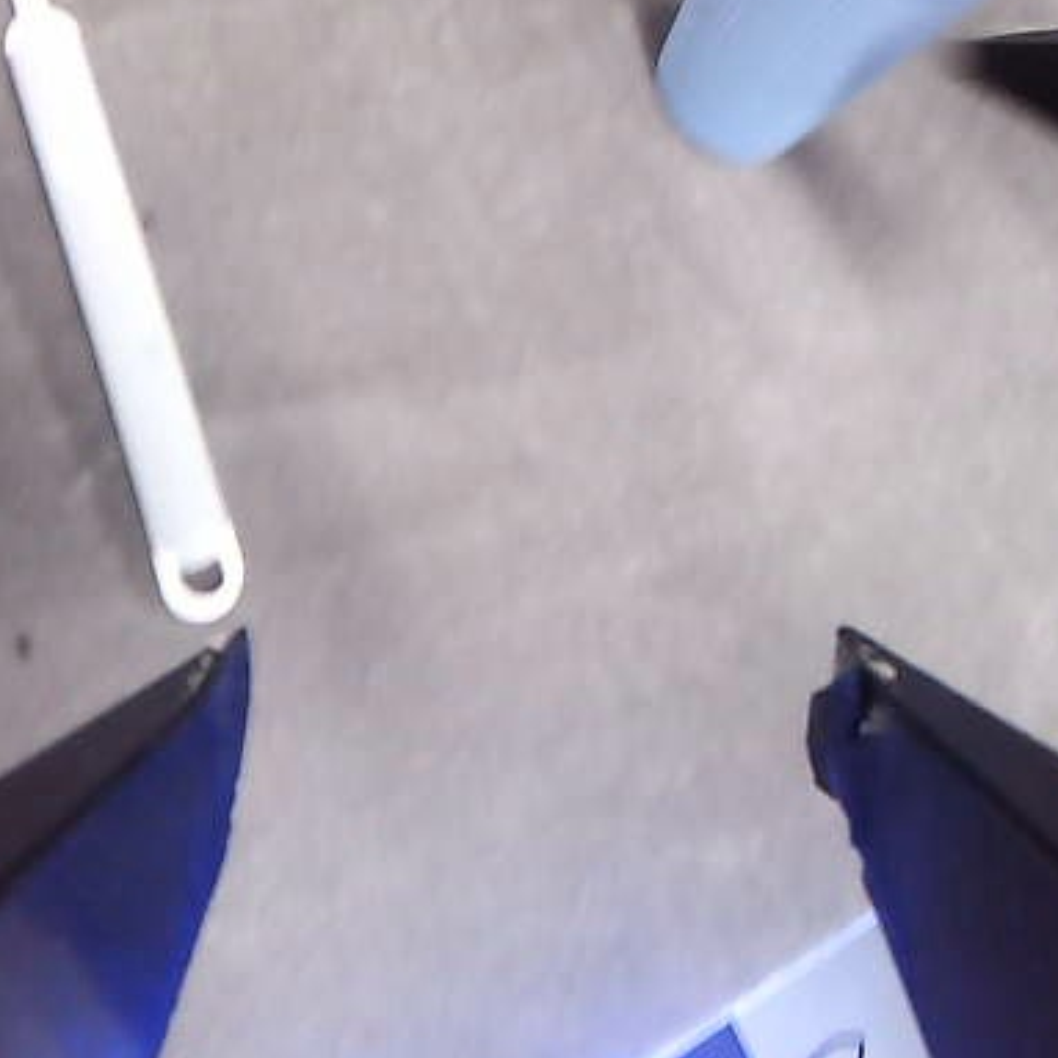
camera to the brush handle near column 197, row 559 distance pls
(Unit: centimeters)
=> Around 30.5 cm.
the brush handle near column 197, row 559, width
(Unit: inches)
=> About 0.8 in.
